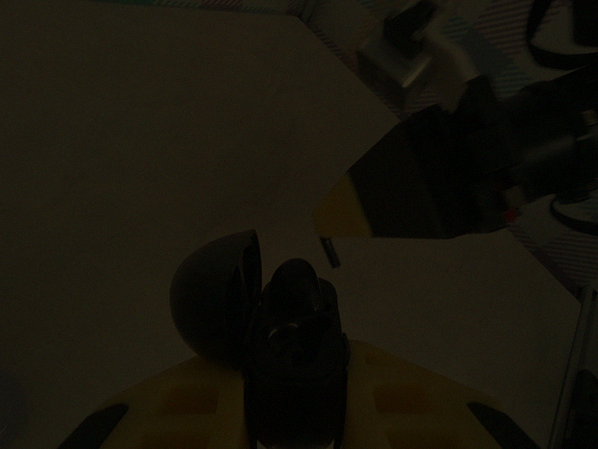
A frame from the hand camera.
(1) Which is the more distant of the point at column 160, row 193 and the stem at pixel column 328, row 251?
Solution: the point at column 160, row 193
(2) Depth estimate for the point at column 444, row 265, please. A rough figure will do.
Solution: around 18 inches
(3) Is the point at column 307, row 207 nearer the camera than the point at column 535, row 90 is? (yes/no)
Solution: no
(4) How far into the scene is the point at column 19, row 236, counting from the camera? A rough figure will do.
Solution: around 10 inches
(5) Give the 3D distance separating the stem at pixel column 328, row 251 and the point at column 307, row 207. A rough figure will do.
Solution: around 8 inches
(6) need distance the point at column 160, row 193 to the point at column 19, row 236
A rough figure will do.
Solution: around 4 inches
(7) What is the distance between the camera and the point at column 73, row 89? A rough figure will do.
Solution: around 14 inches
